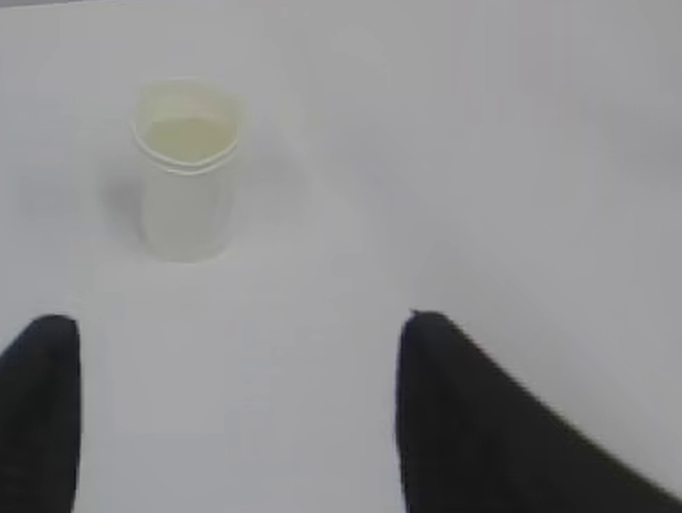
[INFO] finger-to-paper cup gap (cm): 34.1
